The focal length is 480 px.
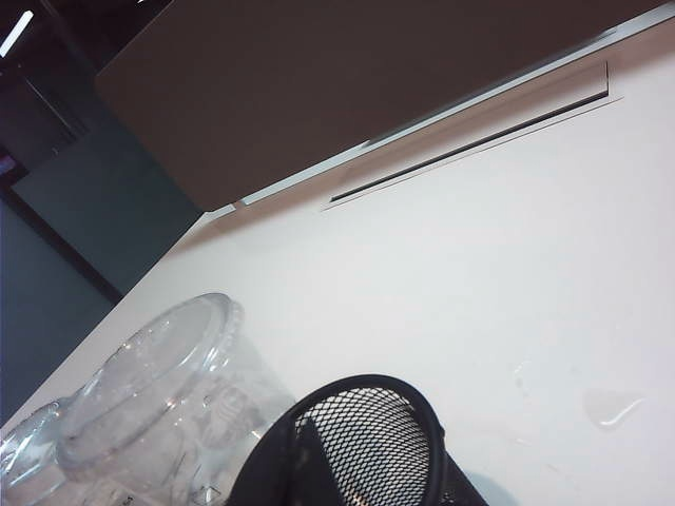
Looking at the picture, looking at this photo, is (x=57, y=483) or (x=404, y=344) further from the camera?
(x=404, y=344)

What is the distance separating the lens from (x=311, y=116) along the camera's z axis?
776 millimetres

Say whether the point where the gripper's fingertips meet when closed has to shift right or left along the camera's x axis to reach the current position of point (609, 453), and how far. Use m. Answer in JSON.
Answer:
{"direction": "right", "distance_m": 0.131}

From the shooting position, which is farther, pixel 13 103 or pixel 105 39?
pixel 105 39

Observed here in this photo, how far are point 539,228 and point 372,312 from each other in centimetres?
15.3

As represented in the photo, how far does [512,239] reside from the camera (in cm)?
39.0

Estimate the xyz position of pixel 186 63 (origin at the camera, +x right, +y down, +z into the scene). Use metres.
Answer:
(-0.255, -0.304, 0.780)

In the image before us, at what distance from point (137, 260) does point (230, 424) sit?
10.554ft

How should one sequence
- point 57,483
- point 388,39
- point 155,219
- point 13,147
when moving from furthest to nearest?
point 155,219, point 13,147, point 388,39, point 57,483

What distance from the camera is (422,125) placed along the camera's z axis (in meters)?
0.737

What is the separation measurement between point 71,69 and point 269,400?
3.587 metres

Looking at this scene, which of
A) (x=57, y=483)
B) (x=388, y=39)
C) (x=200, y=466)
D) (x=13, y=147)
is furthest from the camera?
(x=13, y=147)

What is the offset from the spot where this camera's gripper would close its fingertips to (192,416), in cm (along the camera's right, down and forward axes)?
(-5.1, 2.8, 9.4)

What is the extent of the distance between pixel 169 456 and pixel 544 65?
0.637 metres

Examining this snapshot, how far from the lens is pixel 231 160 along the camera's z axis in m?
0.896

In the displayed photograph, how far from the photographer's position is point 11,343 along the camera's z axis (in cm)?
252.4

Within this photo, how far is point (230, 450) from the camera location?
0.204 m

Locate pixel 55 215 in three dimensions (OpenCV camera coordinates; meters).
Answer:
(-1.698, -0.212, 2.842)

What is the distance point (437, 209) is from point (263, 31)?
40.2 cm

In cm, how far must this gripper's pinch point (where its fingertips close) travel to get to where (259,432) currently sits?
12.7

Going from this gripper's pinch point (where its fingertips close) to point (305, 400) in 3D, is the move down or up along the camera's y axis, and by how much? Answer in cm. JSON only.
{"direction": "down", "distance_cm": 3.0}

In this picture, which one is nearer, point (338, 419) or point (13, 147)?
point (338, 419)

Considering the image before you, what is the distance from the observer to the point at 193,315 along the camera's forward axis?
0.226 meters

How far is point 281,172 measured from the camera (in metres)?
0.879

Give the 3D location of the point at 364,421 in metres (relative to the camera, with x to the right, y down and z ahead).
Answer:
(0.009, 0.075, 0.212)

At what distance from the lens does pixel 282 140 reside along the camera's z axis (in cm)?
82.8

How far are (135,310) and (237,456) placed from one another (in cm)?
71.5
